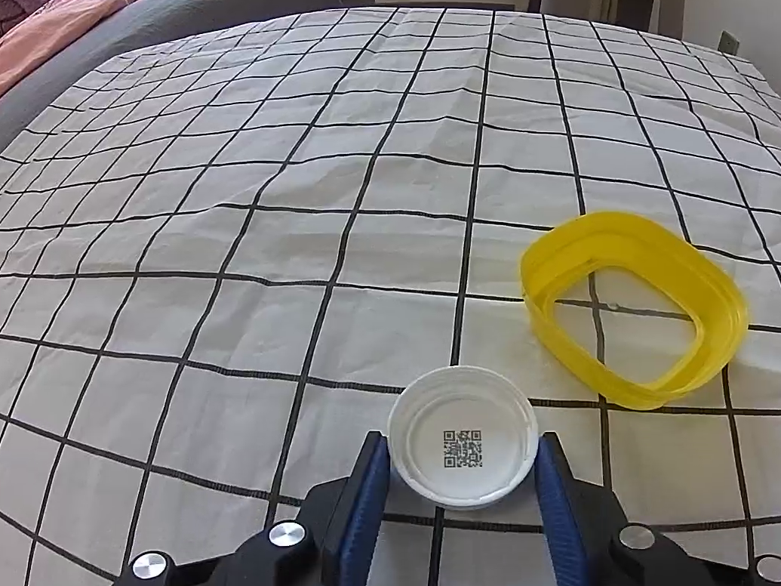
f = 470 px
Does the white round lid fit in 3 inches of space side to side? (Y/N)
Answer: Y.
